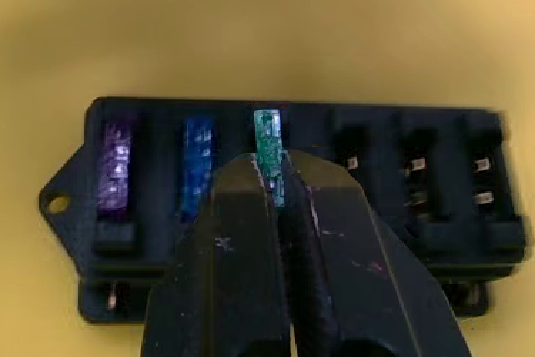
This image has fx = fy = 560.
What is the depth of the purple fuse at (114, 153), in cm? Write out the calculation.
Real size ≈ 2.0 cm
Edge pixels: (112, 215), (116, 119)
Apparent size = sqrt((116 - 112)^2 + (215 - 119)^2) = 96 px
Distance from the camera = focal length * real size / apparent size = 560 * 2.0 / 96 = 11.7 cm
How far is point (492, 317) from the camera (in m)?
0.132
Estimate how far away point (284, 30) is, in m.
0.153
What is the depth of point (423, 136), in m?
0.124
